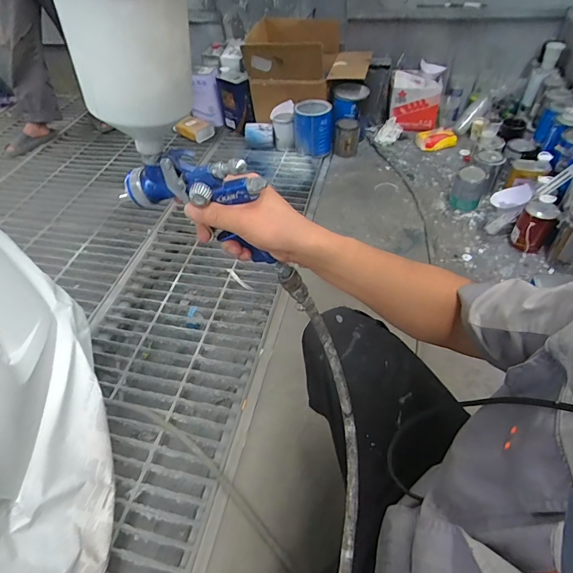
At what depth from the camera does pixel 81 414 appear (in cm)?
71.1

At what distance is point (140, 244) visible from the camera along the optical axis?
148.8cm

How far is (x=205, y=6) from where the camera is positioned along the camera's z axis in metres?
1.702

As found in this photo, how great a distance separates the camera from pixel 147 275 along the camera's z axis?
4.577 feet

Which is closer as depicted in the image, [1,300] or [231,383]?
[1,300]

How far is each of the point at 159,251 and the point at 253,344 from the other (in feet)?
1.987

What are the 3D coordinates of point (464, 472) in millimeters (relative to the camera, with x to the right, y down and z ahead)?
(169, 176, 360)

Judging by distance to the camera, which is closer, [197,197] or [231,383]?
[197,197]

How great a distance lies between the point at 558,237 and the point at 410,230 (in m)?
0.442

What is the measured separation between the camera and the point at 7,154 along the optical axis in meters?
2.027

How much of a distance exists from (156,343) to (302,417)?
50.4 centimetres

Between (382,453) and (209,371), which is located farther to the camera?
(209,371)

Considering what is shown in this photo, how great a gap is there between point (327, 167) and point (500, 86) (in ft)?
2.497

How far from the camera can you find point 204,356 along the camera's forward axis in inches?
43.53

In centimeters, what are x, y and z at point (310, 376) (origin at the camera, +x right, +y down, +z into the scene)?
(4.4, 16.4, 69.7)

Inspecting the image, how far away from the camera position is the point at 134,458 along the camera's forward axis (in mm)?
916

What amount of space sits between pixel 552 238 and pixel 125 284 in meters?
1.400

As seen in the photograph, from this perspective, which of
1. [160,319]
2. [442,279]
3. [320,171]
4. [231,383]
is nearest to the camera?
[442,279]

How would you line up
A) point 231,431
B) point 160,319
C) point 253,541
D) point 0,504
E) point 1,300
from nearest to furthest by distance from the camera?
point 0,504 → point 1,300 → point 253,541 → point 231,431 → point 160,319

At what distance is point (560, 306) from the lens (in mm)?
314

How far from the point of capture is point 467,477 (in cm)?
35.3

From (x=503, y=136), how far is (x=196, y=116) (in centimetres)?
139.5

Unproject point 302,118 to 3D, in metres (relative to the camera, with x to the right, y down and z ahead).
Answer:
(0.070, -0.723, 1.640)
